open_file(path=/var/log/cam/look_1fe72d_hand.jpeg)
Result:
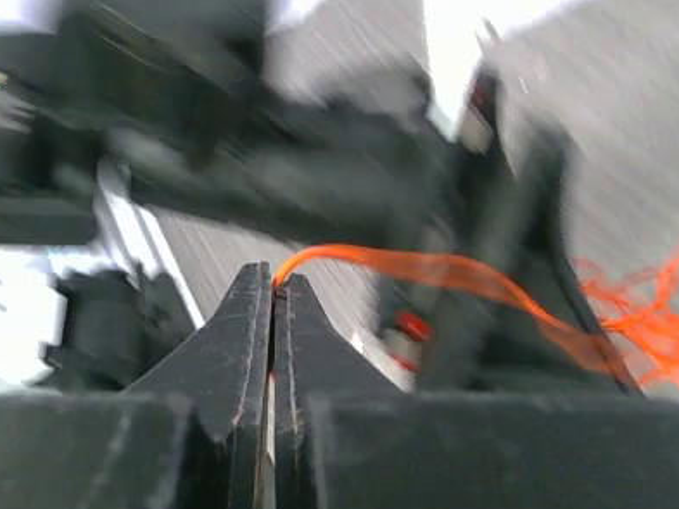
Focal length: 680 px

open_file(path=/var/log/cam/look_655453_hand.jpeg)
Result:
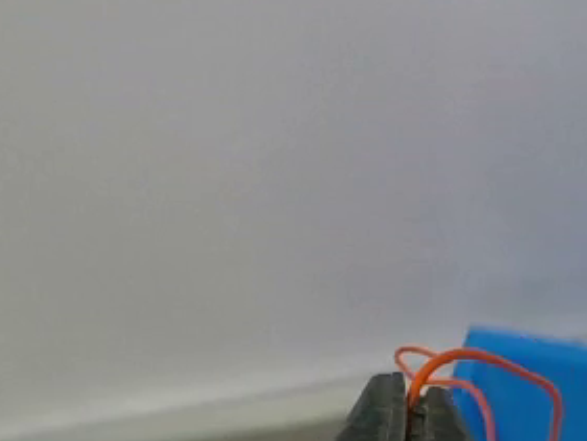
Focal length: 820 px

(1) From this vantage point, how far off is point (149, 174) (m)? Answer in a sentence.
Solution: I'd estimate 0.447 meters.
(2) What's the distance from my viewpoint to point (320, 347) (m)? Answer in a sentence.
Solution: It's 0.551 meters away.
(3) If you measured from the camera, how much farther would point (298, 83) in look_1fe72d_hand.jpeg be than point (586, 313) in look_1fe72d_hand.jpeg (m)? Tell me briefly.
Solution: 0.412 meters behind.
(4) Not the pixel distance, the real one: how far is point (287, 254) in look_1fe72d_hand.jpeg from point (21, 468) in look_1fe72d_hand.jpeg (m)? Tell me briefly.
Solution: Straight line: 0.525 meters.
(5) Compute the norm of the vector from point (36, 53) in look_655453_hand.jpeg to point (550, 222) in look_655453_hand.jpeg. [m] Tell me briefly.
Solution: 0.274 meters
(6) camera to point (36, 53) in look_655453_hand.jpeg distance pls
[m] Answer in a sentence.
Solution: I'd say 0.398 meters.
